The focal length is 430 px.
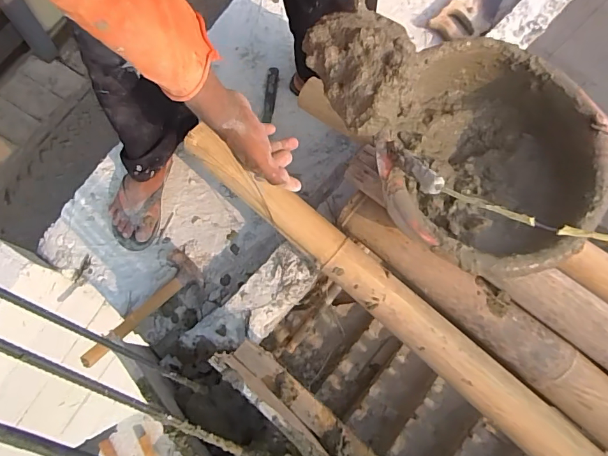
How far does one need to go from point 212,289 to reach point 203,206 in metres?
0.180

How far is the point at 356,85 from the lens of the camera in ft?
1.251

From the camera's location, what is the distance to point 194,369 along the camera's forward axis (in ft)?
2.389

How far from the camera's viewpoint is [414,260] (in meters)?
0.746

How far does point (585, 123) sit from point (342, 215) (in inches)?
14.70

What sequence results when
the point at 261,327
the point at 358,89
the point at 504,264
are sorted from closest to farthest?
1. the point at 358,89
2. the point at 504,264
3. the point at 261,327

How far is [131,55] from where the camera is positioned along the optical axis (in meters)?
0.345

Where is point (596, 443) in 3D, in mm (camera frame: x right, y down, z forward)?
(413, 305, 688)

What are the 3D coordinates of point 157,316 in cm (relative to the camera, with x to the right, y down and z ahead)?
(-29.1, 17.2, 82.7)

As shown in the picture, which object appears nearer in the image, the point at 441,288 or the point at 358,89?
the point at 358,89

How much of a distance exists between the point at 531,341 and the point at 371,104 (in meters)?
0.520

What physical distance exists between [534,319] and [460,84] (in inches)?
14.85

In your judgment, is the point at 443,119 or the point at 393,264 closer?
the point at 443,119

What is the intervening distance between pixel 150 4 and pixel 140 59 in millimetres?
47

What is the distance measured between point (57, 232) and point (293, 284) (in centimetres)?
51.4

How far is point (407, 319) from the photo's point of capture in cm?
71.2

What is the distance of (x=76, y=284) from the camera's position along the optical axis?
0.907 meters

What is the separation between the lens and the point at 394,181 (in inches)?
20.70

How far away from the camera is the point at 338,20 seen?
1.357ft

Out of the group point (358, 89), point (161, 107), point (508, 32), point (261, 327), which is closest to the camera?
point (358, 89)

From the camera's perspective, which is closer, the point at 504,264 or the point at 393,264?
the point at 504,264

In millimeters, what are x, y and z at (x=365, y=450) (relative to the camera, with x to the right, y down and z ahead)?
(79, 299, 615)

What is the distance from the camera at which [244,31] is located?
103.4 centimetres
